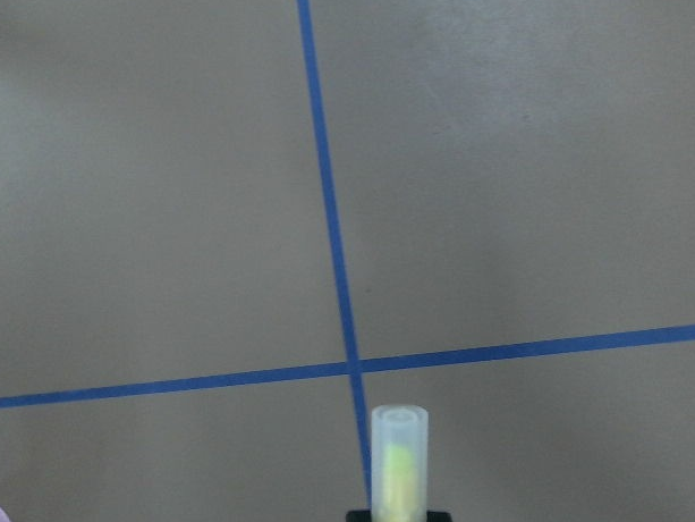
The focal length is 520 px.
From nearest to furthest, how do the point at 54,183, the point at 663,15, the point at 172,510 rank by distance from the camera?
the point at 663,15
the point at 172,510
the point at 54,183

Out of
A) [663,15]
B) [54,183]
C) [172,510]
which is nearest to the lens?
[663,15]

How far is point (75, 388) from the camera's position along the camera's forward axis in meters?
0.480

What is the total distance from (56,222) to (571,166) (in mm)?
448

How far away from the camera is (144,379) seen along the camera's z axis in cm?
46.0

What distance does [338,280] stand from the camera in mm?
413

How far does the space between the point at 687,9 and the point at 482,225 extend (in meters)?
0.197

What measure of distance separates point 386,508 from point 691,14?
0.380 meters

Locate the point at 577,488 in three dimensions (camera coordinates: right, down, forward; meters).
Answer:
(0.160, 0.158, 0.361)

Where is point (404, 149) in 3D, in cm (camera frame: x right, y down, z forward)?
(4.3, -8.6, 40.0)

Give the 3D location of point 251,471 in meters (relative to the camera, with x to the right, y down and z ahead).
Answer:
(-0.079, 0.172, 0.430)

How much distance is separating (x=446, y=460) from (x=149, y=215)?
0.320m

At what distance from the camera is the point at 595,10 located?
36.3 centimetres

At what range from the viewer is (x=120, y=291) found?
469 mm

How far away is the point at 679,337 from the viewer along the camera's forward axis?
34.5 cm

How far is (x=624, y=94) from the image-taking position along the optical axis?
0.358 metres

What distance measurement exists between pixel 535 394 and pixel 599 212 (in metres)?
0.135

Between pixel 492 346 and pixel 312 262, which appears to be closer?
pixel 492 346

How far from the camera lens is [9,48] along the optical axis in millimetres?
510

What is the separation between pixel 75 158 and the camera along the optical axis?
0.486 meters

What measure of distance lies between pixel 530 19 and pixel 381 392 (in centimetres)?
29.6

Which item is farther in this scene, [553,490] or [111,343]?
[111,343]
